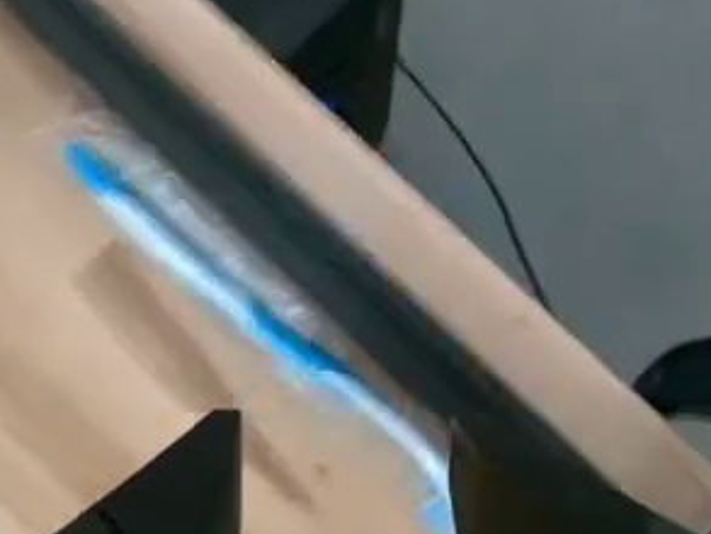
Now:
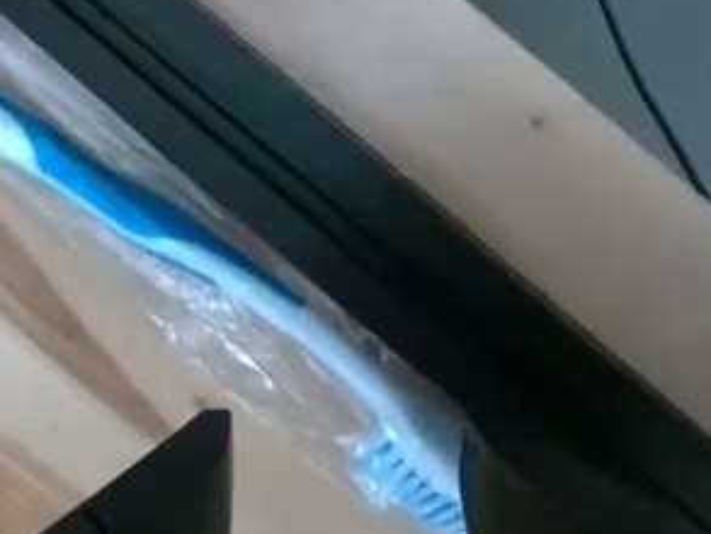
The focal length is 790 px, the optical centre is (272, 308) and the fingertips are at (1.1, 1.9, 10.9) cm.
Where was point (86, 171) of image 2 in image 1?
[277, 329]
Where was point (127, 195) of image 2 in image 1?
[295, 339]
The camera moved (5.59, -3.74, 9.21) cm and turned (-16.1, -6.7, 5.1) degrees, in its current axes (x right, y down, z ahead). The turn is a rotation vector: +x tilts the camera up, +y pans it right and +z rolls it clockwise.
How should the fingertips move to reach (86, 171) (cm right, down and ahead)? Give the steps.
Same point in image 1: (277, 329)
Lens distortion: small
Without the rotation = (277, 329) rotated by (16.1, 6.7, -5.1) degrees = (364, 97)
Disparity in x = 364 - 86 = 278 px
Pixels from centre = 364 - 272 = 92 px
Depth = (focal length × move right - pixels from centre × move ahead) / disparity = (790 × 5.59 - 92 × 9.21) / 278 = (4416.1 - 847.32) / 278 = 3568.78 / 278 = 12.8 cm
Right of the camera = (x - centre x) × depth / focal length = (86 - 272) × 12.8 / 790 = -3.0 cm
Down from the camera = (y - centre y) × depth / focal length = (171 - 308) × 12.8 / 790 = -2.2 cm
From the fingertips = (right, down, depth) - fingertips = (-3.0, -2.2, 12.8) - (1.1, 1.9, 10.9) = (-4.1, -4.1, 1.9) cm
If I closed now, would that point be between the fingertips? no
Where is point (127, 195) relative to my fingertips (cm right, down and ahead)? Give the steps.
Same point in image 1: (295, 339)
Lens distortion: small
Without the rotation = (295, 339) rotated by (16.1, 6.7, -5.1) degrees = (383, 106)
Disparity in x = 383 - 127 = 256 px
Pixels from centre = 383 - 272 = 111 px
Depth = (focal length × move right - pixels from centre × move ahead) / disparity = (790 × 5.59 - 111 × 9.21) / 256 = (4416.1 - 1022.31) / 256 = 3393.79 / 256 = 13.3 cm
Right of the camera = (x - centre x) × depth / focal length = (127 - 272) × 13.3 / 790 = -2.4 cm
Down from the camera = (y - centre y) × depth / focal length = (195 - 308) × 13.3 / 790 = -1.9 cm
From the fingertips = (right, down, depth) - fingertips = (-2.4, -1.9, 13.3) - (1.1, 1.9, 10.9) = (-3.5, -3.8, 2.4) cm
If I closed now, would that point be between the fingertips? no
